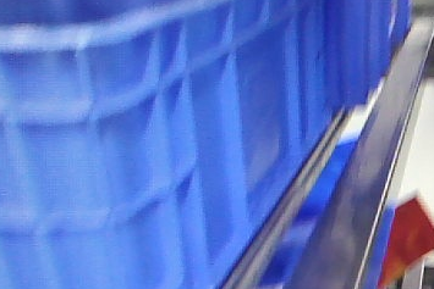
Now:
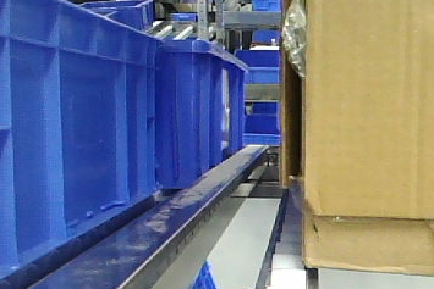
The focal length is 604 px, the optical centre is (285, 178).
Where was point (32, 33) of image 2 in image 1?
[208, 42]
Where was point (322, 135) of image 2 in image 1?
out of view
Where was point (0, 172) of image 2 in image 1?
[189, 210]
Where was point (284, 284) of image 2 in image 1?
out of view
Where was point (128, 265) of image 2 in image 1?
out of view
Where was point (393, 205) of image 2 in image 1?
out of view
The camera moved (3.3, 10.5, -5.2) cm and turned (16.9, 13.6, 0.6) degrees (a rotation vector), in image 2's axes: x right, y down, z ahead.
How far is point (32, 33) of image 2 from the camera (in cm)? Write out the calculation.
In image 1: (208, 42)
Lens distortion: small
Corrected for the turn = (208, 42) rotated by (-16.9, -13.6, -0.6) degrees = (57, 222)
Shift in y = 222 - 33 = 189 px
Pixels from centre = 222 - 178 = 44 px
Depth = (focal length * move down - pixels from centre * move ahead) / shift = (604 * 10.5 - 44 * (-5.2)) / 189 = (6342 - (-228.8)) / 189 = 6570.8 / 189 = 34.8 cm
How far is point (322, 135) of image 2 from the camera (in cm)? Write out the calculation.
In image 1: out of view, so can't triangulate
Depth by eye ~ 35.4 cm
